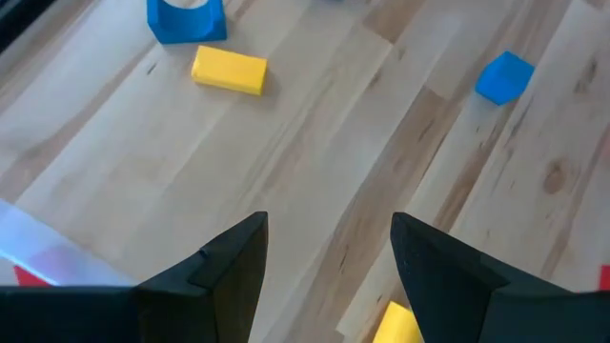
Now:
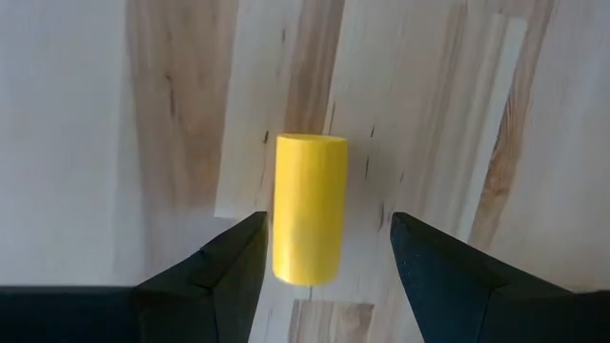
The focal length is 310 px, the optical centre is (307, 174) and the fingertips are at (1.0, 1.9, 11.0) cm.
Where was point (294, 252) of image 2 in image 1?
out of view
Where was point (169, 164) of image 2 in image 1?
[327, 289]
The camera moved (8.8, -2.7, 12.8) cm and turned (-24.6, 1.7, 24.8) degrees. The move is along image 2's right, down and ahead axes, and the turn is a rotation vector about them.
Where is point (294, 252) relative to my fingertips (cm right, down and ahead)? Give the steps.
Same point in image 1: out of view, so can't triangulate
Estimated depth: about 12.6 cm
Right of the camera = (x - centre x) * depth / focal length = (294 - 307) * 12.6 / 310 = -0.5 cm
Down from the camera = (y - centre y) * depth / focal length = (252 - 174) * 12.6 / 310 = 3.2 cm
Offset = (right, down, depth) - fingertips = (-0.5, 3.2, 12.6) - (1.0, 1.9, 11.0) = (-1.5, 1.3, 1.6) cm
If I closed now, would that point be between the fingertips? maybe
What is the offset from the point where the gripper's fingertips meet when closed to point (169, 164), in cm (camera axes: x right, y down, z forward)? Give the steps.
Same point in image 1: (327, 289)
Lens distortion: small
Corrected for the turn = (327, 289) rotated by (24.6, -1.7, -24.8) degrees = (333, 139)
Shift in x = 333 - 169 = 164 px
Pixels from centre = 333 - 307 = 26 px
Depth = (focal length * move right - pixels from centre * move ahead) / shift = (310 * 8.8 - 26 * 12.8) / 164 = (2728 - 332.8) / 164 = 2395.2 / 164 = 14.6 cm
Right of the camera = (x - centre x) * depth / focal length = (169 - 307) * 14.6 / 310 = -6.5 cm
Down from the camera = (y - centre y) * depth / focal length = (164 - 174) * 14.6 / 310 = -0.5 cm
Offset = (right, down, depth) - fingertips = (-6.5, -0.5, 14.6) - (1.0, 1.9, 11.0) = (-7.5, -2.4, 3.6) cm
If I closed now, would that point be between the fingertips? no
